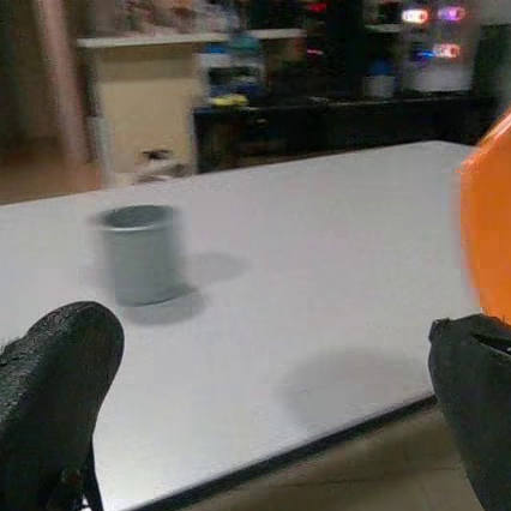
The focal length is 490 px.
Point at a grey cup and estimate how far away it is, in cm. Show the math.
Pixel: (143, 252)
Edges: (107, 259), (180, 249)
Size in the image = √((180 − 107)² + (259 − 249)²) = 74 px
Actual size ≈ 6.4 cm
Depth = focal length × actual size ÷ size in the image = 490 × 6.4 ÷ 74 = 42.4 cm
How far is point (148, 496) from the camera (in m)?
0.252
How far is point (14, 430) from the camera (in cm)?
6.2
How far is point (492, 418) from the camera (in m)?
0.078
